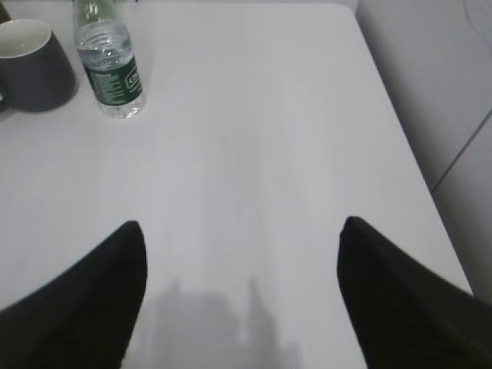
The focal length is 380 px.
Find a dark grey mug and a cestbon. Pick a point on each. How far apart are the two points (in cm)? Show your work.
Dark grey mug: at (31, 65), depth: about 40.2 cm
Cestbon: at (107, 65), depth: about 40.4 cm
Difference across the image: about 7.9 cm
Depth difference = 40.4 - 40.2 = 0.2 cm
Straight-line distance = sqrt(difference across the image^2 + depth difference^2) = sqrt(7.9^2 + 0.2^2) = 7.9 cm
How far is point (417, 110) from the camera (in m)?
0.509
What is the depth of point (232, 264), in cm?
36.5
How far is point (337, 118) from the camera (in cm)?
48.3
